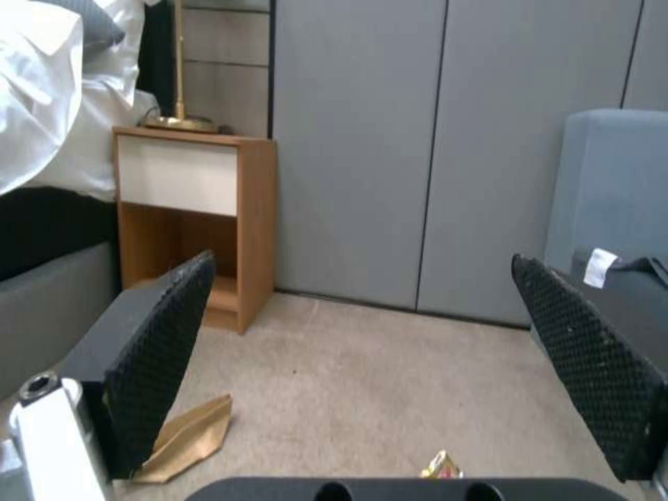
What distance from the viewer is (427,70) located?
3.613 ft

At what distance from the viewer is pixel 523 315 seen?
1.209m

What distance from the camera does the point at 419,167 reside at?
117.6 centimetres

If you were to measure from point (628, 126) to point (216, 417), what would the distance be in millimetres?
1162

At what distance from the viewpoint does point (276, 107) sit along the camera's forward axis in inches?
48.70

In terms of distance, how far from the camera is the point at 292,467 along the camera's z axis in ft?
2.069

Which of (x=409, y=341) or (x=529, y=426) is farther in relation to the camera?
(x=409, y=341)

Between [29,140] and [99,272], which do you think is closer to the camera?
[29,140]

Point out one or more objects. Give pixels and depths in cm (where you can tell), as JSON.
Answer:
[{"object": "brown paper bag", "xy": [188, 438], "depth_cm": 66.5}, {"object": "snack wrapper", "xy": [441, 466]}]

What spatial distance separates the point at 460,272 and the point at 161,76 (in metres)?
1.185

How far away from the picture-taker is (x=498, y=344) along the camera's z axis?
1.105 m

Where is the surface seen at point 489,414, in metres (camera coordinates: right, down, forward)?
(0.370, 0.291, 0.802)

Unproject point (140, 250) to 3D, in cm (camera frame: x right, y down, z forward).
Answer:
(-64.0, -0.3, 111.6)

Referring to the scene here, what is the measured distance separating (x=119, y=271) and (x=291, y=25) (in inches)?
32.87

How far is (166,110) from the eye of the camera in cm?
121.2

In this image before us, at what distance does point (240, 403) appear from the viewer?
766 mm

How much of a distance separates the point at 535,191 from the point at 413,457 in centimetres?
80.9
